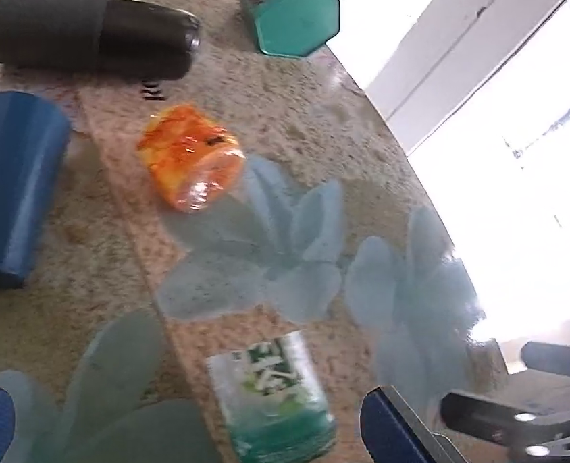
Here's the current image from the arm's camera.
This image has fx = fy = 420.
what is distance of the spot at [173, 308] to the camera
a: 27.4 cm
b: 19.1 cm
a
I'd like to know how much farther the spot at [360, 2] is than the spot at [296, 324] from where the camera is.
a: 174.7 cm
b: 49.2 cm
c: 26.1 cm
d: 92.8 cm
a
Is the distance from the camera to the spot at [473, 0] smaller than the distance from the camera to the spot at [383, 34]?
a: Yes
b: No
a
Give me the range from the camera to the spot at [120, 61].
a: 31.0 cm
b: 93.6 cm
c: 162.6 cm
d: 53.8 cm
a
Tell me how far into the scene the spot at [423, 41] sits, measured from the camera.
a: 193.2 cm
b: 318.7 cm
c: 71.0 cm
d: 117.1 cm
c
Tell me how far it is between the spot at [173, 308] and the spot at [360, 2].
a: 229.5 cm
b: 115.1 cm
a
